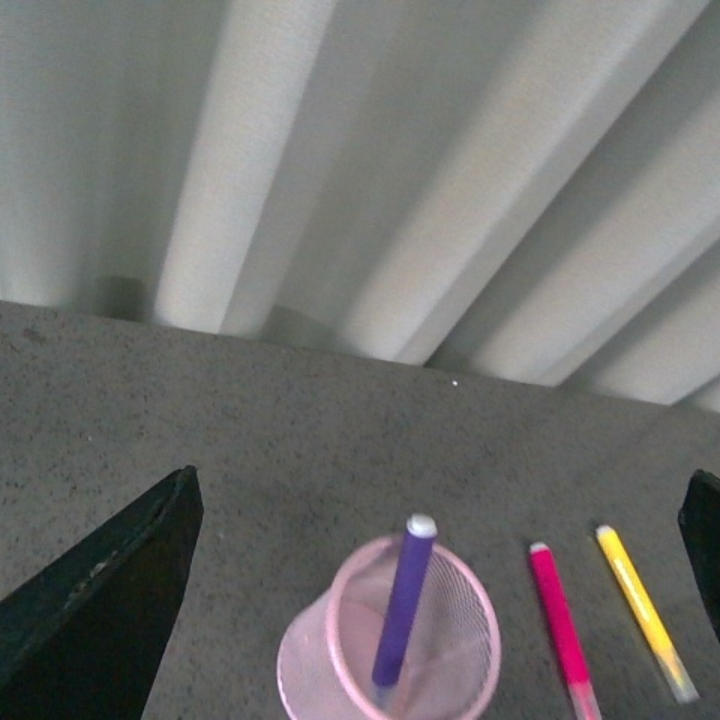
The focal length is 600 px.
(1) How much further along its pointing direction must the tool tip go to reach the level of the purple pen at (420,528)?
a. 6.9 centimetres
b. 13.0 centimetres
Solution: b.
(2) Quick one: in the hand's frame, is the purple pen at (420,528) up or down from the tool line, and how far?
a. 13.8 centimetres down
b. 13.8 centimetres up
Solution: a.
